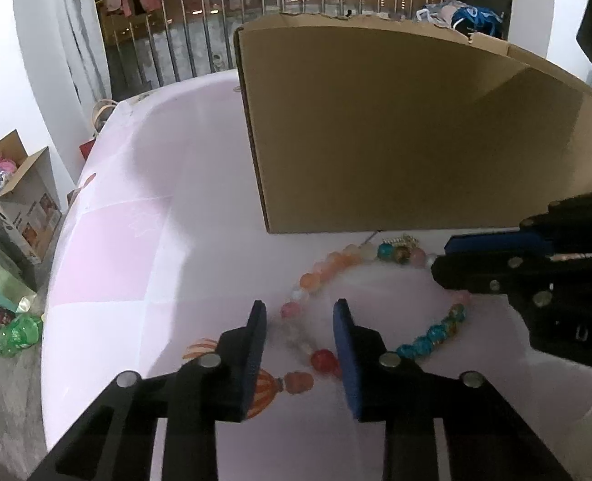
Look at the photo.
camera-nearest of the cardboard box at pixel (413, 133) and the pale pink table at pixel (126, 268) ... The cardboard box.
more distant: the spot at pixel (460, 253) or the spot at pixel (439, 231) ... The spot at pixel (439, 231).
the spot at pixel (128, 204) → the pale pink table at pixel (126, 268) length ... 69 mm.
the spot at pixel (289, 265) camera range ... 148 mm.
Distance (the spot at pixel (289, 265), the cardboard box at pixel (413, 133)) ... 91 mm.
camera depth of the spot at pixel (363, 110) ... 104 mm.
camera depth of the spot at pixel (94, 180) ... 232 mm.
the spot at pixel (344, 179) depth ... 133 mm.
